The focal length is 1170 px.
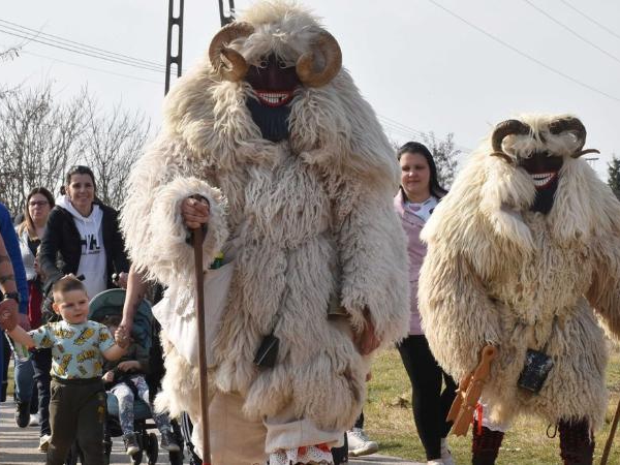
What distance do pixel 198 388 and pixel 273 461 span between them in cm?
47

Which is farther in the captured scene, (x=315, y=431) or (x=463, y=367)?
(x=463, y=367)

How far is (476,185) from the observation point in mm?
6535

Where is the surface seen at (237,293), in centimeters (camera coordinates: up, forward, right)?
(-28, 524, -33)

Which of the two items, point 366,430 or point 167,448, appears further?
point 366,430

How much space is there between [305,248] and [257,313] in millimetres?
361

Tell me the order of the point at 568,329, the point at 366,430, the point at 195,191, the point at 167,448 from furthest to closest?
the point at 366,430
the point at 167,448
the point at 568,329
the point at 195,191

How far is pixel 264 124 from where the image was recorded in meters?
5.34

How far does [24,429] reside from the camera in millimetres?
10326

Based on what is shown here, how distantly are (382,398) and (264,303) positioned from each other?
729 centimetres

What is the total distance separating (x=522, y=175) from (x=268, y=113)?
1681 mm

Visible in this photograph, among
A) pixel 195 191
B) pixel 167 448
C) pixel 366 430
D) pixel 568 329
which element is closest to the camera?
pixel 195 191

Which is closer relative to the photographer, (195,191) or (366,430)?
(195,191)

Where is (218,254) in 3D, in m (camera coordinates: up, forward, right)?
(-0.10, 5.17, -0.41)

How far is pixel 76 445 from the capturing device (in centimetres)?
755

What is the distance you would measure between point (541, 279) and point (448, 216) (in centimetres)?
68

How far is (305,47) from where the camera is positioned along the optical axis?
215 inches

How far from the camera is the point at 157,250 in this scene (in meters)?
5.04

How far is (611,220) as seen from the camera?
639 centimetres

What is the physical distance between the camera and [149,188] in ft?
17.3

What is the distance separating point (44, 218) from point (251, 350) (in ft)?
19.3

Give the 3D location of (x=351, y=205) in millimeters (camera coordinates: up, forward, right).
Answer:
(125, 5322, 191)

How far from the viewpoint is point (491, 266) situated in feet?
20.8
